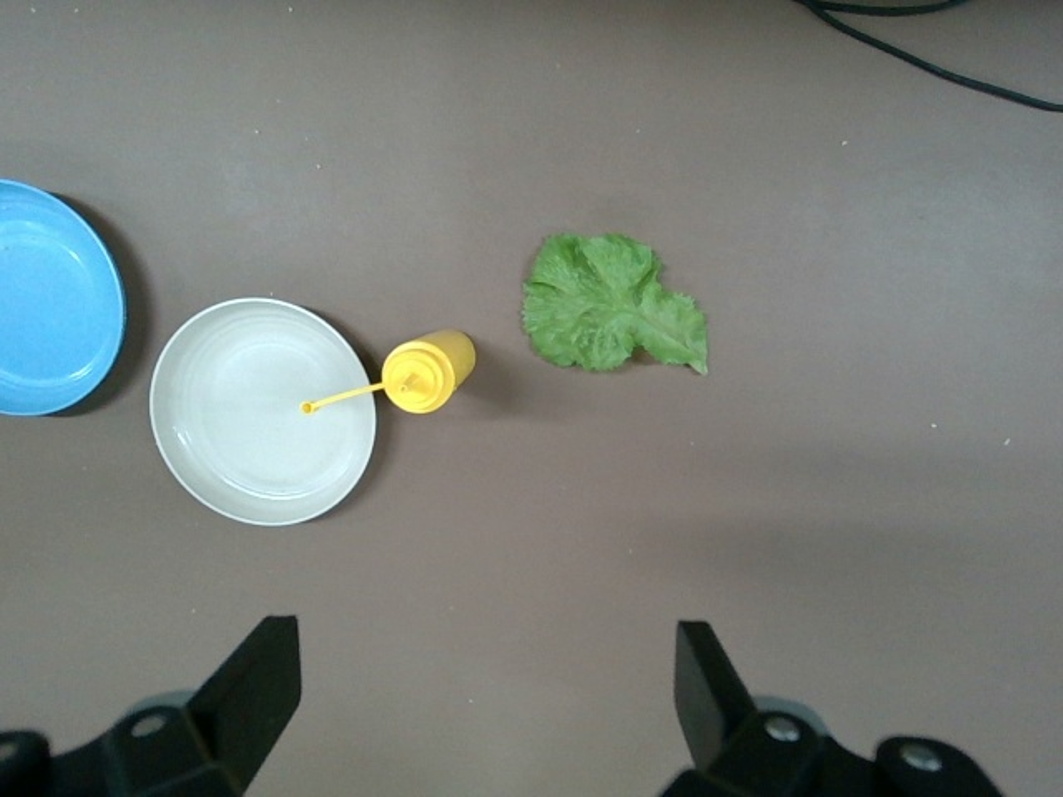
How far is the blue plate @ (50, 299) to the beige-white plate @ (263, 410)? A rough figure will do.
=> 0.20 m
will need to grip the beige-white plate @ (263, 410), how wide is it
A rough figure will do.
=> 0.20 m
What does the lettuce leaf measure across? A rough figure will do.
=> 0.15 m
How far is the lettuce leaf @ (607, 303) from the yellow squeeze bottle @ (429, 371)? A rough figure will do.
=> 0.19 m
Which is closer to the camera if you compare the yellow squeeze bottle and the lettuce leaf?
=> The yellow squeeze bottle
